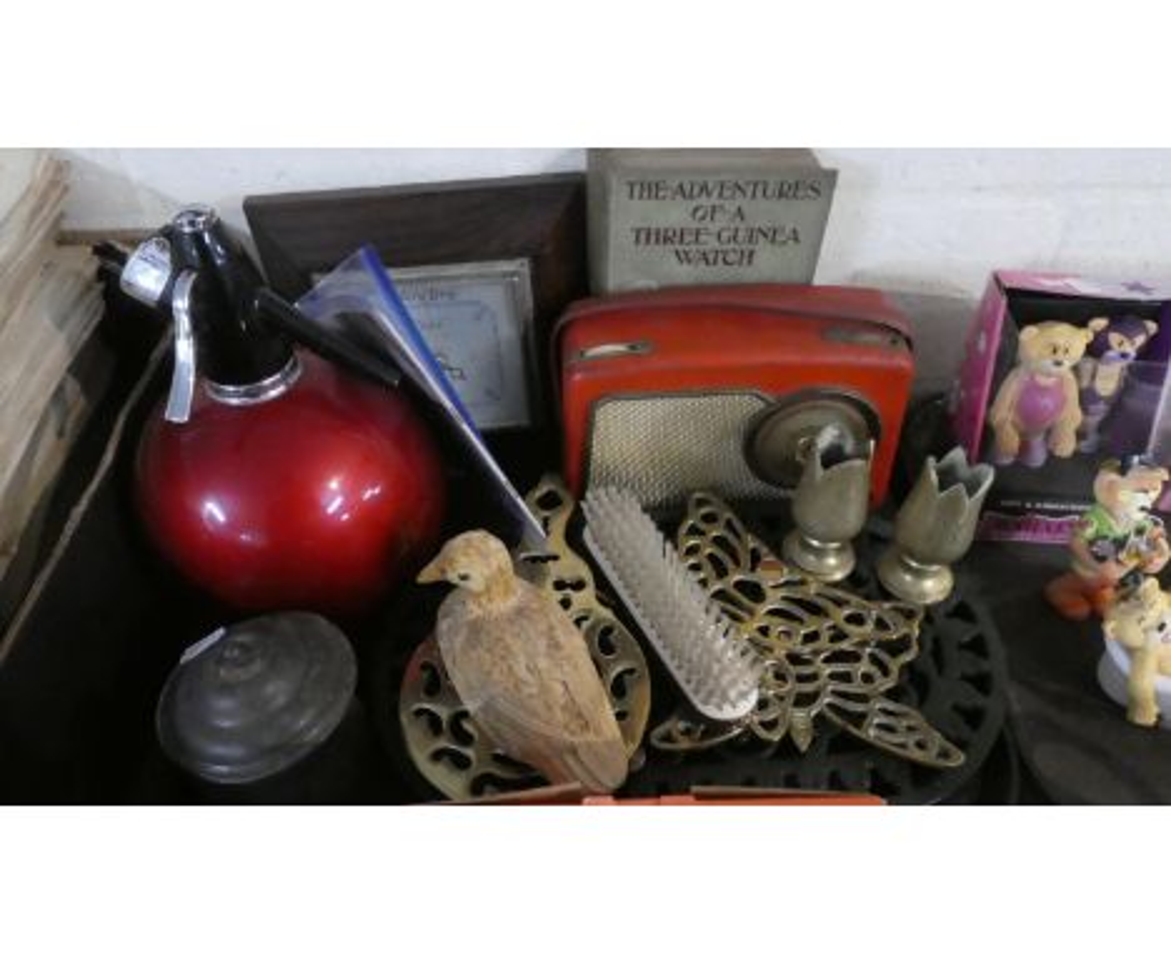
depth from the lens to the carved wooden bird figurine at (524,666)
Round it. 33 in.
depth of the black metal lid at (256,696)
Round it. 32 in.
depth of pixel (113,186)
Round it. 38 in.
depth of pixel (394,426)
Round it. 36 in.
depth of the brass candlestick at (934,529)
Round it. 36 in.
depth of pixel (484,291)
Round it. 39 in.
